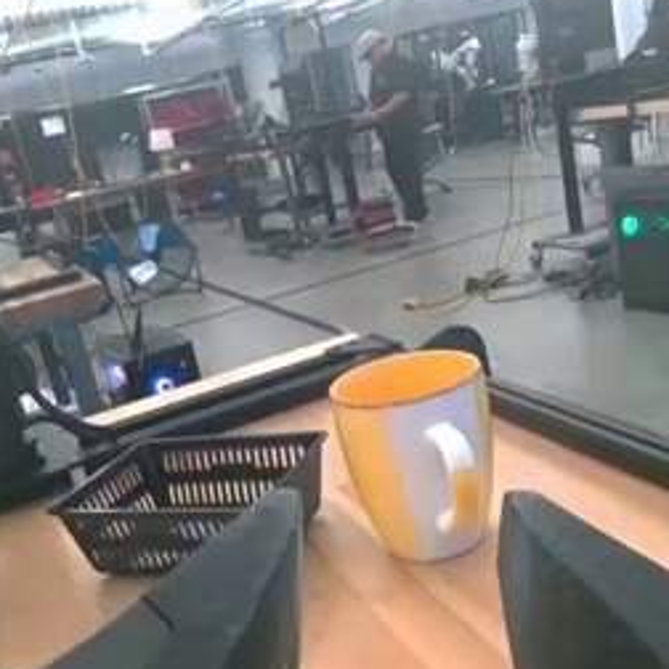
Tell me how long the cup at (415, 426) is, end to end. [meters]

Looks like 0.124 meters.

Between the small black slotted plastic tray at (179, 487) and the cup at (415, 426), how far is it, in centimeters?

roughly 24.6 centimeters

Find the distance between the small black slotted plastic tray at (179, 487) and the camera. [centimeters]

I'd estimate 63.5 centimeters.

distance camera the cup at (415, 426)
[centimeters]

Roughly 45.0 centimeters.

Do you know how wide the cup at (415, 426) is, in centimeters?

It's about 7.9 centimeters across.

